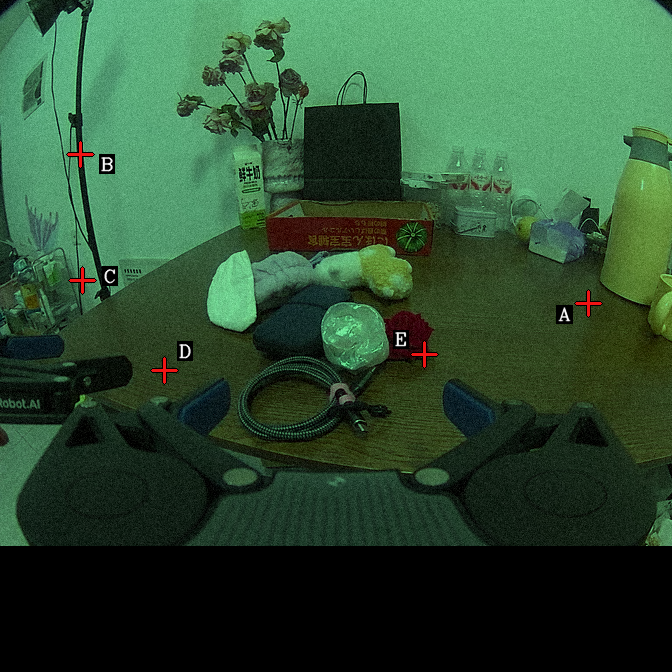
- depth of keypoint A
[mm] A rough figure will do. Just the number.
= 400
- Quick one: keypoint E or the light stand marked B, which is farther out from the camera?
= light stand marked B
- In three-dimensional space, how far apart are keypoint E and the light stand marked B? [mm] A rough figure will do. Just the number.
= 1029
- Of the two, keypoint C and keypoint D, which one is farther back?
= keypoint C
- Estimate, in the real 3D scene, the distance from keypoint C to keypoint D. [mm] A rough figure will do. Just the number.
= 1681
